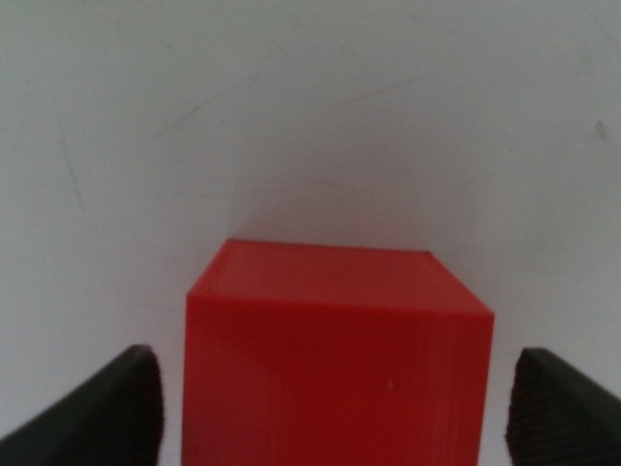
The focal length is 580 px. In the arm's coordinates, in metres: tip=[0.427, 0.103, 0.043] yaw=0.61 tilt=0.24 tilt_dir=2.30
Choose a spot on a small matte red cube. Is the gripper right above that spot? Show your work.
Small matte red cube: pixel (338, 335)
Spot straight below the gripper: (338, 387)
Error right in the image ≈ -0.001 m
Error up in the image ≈ 0.016 m
Image right, in the arm's axes = (cos(yaw), sin(yaw)) = (cos(0.61), sin(0.61)) = (0.820, 0.573)
Image up, in the arm's axes = (-sin(yaw), cos(yaw)) = (-0.573, 0.820)
Move = error right * image right + error up * image up = -0.001 * (0.820, 0.573) + 0.016 * (-0.573, 0.820) = (-0.010, 0.013) m
New position = tip + move = (0.427, 0.103) + (-0.010, 0.013) = (0.417, 0.116) m
Length of the move = sqrt((-0.010)^2 + 0.013^2) = 0.016 m
Lined up (within 0.02 m)? 0.016 < 0.02, so yes
